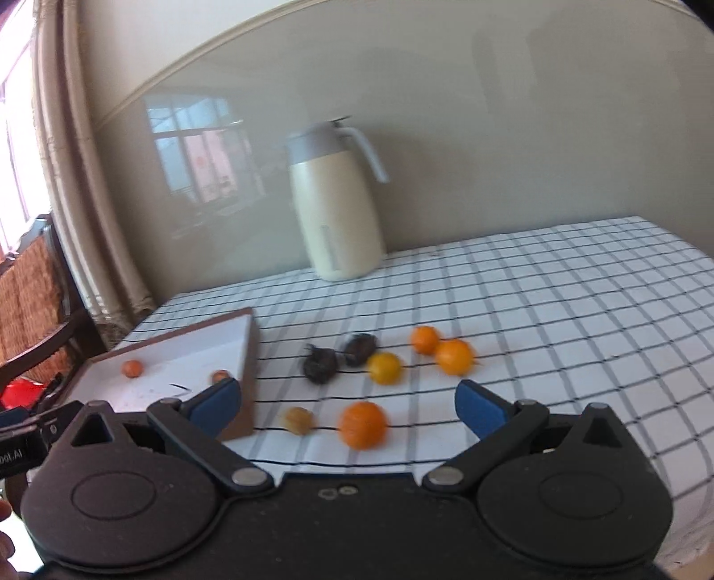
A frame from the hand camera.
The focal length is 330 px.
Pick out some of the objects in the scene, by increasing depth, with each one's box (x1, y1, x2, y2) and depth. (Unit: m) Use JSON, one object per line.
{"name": "orange fruit", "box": [338, 401, 388, 450], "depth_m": 0.235}
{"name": "small brown fruit", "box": [281, 406, 315, 436], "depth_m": 0.269}
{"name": "orange fruit", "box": [436, 339, 475, 376], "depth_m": 0.283}
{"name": "orange fruit", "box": [366, 352, 403, 385], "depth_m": 0.301}
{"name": "orange fruit", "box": [411, 326, 441, 355], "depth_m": 0.326}
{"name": "dark purple fruit", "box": [303, 345, 338, 385], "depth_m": 0.335}
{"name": "dark purple fruit", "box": [343, 333, 378, 367], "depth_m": 0.344}
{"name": "orange fruit", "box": [121, 360, 144, 379], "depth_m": 0.428}
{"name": "cream thermos jug", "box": [287, 121, 389, 281], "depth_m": 0.513}

